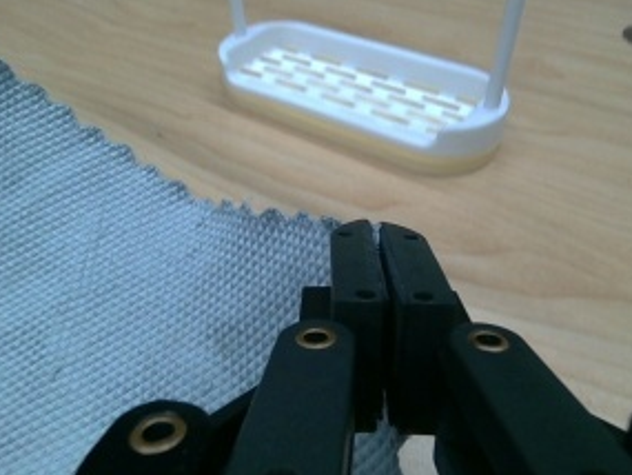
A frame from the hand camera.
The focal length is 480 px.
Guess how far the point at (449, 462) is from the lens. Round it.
7 cm

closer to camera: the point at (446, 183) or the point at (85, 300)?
The point at (85, 300)

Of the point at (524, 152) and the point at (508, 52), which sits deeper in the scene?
The point at (524, 152)

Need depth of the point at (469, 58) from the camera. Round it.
32 cm

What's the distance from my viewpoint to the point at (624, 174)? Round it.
23 cm

